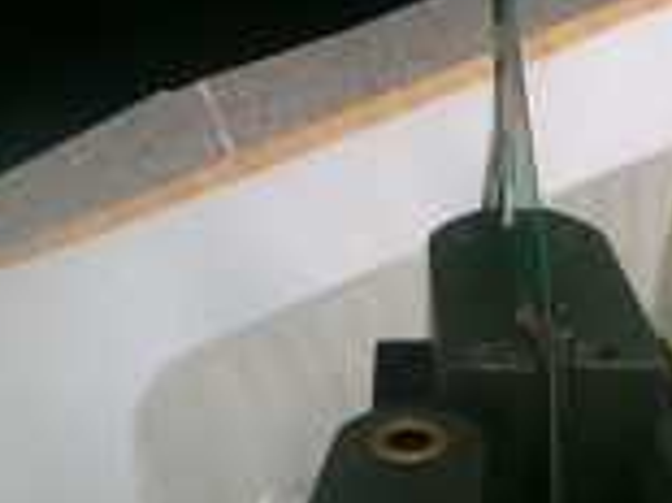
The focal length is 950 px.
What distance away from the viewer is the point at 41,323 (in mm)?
480

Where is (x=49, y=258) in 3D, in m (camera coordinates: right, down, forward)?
(-0.148, 0.003, 0.508)

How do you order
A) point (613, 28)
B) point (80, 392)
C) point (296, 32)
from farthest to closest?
point (296, 32), point (613, 28), point (80, 392)

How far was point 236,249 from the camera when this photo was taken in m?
0.48

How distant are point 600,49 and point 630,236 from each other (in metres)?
0.20

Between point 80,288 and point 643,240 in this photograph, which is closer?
point 643,240

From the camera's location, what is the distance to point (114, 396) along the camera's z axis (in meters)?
0.44

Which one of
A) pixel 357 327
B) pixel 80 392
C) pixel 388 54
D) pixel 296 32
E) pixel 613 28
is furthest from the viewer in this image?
pixel 388 54

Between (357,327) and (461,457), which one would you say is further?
(357,327)

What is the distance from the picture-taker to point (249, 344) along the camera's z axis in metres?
0.33

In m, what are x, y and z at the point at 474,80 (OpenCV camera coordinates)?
(0.083, -0.102, 0.552)

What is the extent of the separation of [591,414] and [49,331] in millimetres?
428

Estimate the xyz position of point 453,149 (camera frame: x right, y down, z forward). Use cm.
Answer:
(6.3, -5.4, 49.7)

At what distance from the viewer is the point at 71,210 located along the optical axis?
59.36 inches

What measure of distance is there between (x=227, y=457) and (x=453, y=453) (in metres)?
0.30

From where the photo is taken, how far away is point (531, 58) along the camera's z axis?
0.54m

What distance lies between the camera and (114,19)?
129.5 cm

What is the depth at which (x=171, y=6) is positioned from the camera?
1.31 metres

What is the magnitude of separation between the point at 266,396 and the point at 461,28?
4.365 ft

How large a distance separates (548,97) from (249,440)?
258 mm

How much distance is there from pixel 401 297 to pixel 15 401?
21.1 centimetres

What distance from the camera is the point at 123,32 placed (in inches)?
51.71

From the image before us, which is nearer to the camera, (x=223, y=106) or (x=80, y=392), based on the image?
(x=80, y=392)
